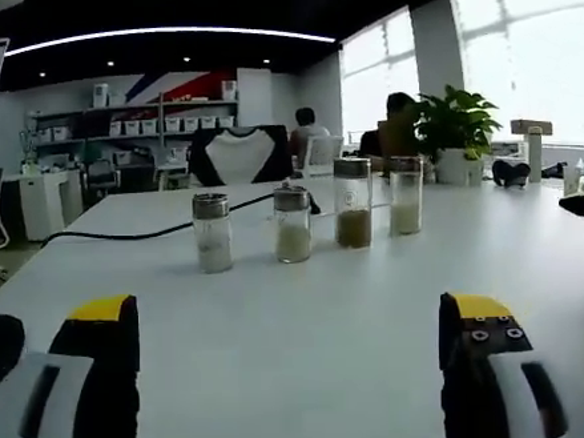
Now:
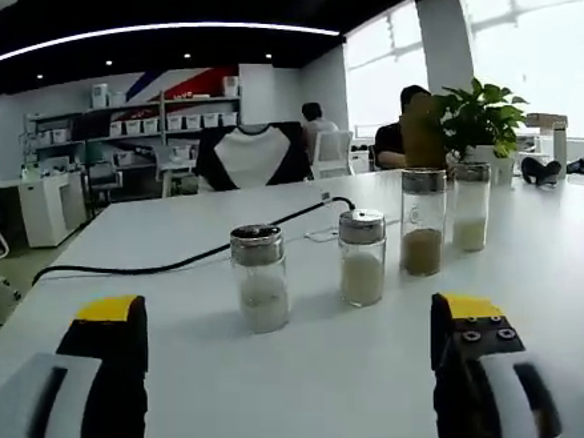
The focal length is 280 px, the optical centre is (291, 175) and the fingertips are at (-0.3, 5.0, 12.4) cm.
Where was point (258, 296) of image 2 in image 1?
[209, 243]
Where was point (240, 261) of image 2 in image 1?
[197, 216]
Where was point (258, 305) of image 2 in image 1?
[208, 250]
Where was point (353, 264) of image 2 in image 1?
[287, 230]
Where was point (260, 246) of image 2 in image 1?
[210, 203]
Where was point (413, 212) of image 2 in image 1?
[347, 195]
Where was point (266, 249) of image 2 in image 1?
[215, 207]
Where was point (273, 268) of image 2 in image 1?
[222, 222]
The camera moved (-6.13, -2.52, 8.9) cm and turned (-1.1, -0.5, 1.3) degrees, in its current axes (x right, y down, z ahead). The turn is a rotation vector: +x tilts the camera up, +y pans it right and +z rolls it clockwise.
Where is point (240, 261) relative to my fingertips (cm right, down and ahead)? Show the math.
Match in image 1: (197, 216)
Lens distortion: small
Corrected for the turn = (197, 216) rotated by (1.1, 0.5, -1.3) degrees = (201, 212)
Shift in y = 212 - 261 = -49 px
Pixels from centre = 212 - 175 = 37 px
Depth = (focal length * move down - pixels from centre * move ahead) / shift = (280 * (-2.52) - 37 * 8.9) / (-49) = (-705.6 - 329.3) / (-49) = -1034.9 / (-49) = 21.1 cm
Right of the camera ~ -4.0 cm
Down from the camera ~ 6.8 cm
Offset = (right, down, depth) - fingertips = (-4.0, 6.8, 21.1) - (-0.3, 5.0, 12.4) = (-3.7, 1.8, 8.7) cm
Is that point where the fingertips would close? no
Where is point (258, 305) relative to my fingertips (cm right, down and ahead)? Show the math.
Match in image 1: (208, 250)
Lens distortion: too large to triangulate
Estimated depth ~ 21.2 cm
Right of the camera ~ -2.7 cm
Down from the camera ~ 10.7 cm
Offset = (right, down, depth) - fingertips = (-2.7, 10.7, 21.2) - (-0.3, 5.0, 12.4) = (-2.4, 5.7, 8.8) cm
Is that point where the fingertips would close? no
